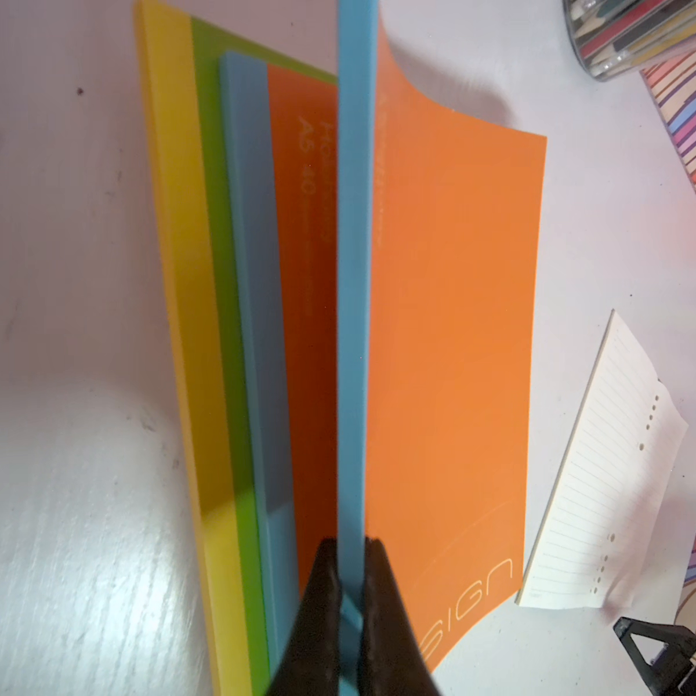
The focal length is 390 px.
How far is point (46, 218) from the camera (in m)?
0.089
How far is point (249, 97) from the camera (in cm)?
8.3
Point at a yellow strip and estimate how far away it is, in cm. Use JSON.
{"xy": [163, 27], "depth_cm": 7.6}
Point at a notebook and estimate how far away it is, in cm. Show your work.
Pixel: (627, 436)
Edges: (571, 607), (650, 361)
Apparent size = √((650 − 571)² + (607 − 361)²) = 258 px
Actual size ≈ 21.5 cm
Distance = focal length × actual size / apparent size = 390 × 21.5 / 258 = 32.5 cm
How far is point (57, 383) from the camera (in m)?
0.094
